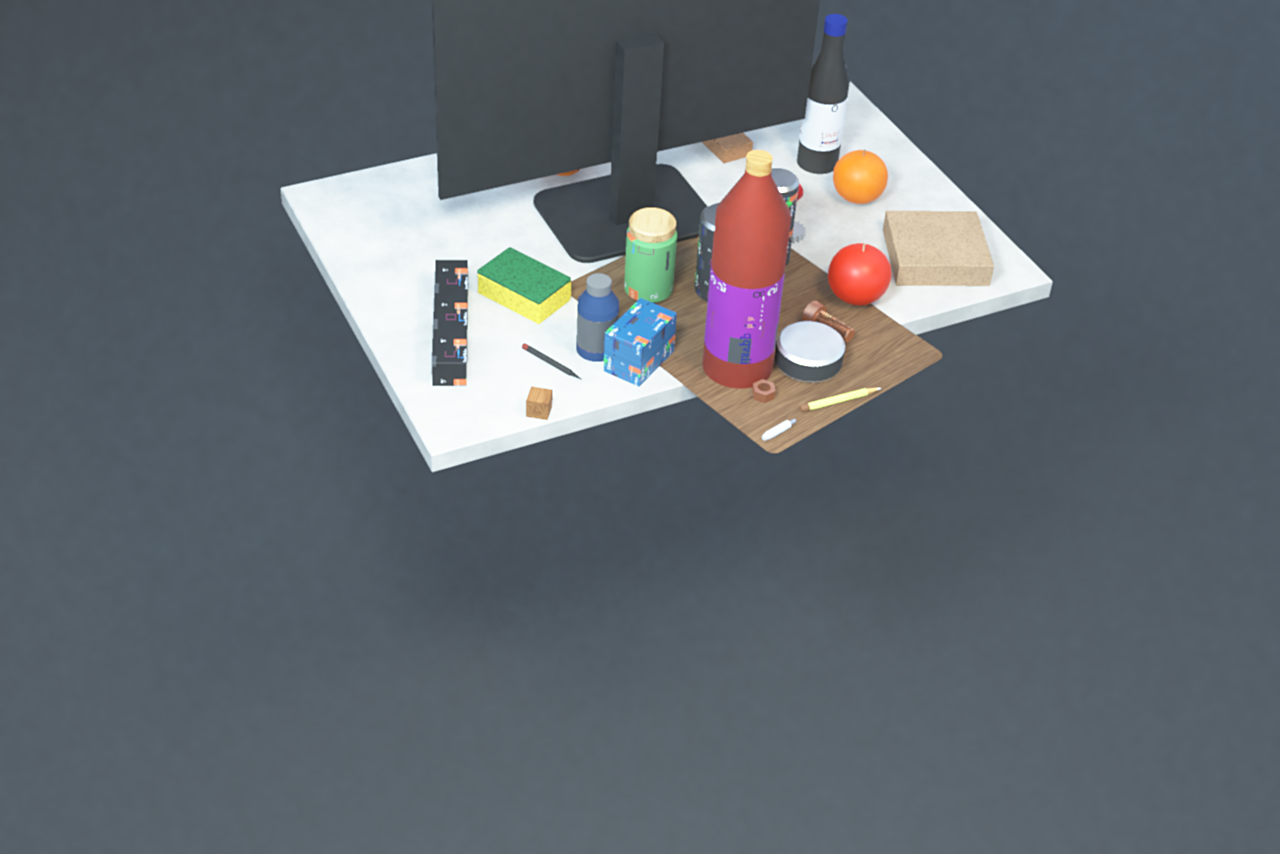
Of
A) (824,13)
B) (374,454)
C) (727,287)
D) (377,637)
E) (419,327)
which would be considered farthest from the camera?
(824,13)

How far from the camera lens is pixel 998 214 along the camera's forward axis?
377.0cm

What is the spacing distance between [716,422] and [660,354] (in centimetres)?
98.4

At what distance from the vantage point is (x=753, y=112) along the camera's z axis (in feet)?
8.238

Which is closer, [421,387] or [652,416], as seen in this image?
[421,387]

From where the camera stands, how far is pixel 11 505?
303.0 centimetres

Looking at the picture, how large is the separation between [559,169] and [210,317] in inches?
47.48

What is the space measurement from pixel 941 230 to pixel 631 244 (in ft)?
1.449

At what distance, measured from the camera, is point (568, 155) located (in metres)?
2.421

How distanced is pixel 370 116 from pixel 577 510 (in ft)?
4.121

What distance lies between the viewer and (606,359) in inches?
89.43

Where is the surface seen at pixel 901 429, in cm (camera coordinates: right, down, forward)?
(46.3, 0.4, 327.0)

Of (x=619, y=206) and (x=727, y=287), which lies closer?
(x=727, y=287)

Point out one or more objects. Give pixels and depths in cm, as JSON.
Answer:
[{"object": "can", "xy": [809, 352], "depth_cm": 228.0}, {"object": "sponge", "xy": [524, 285], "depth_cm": 234.7}]

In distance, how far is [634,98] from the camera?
2373 mm

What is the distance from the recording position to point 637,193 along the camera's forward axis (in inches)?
97.57

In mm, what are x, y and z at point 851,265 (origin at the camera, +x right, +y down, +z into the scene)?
(270, -206, 2361)

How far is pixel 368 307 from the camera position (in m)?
2.361
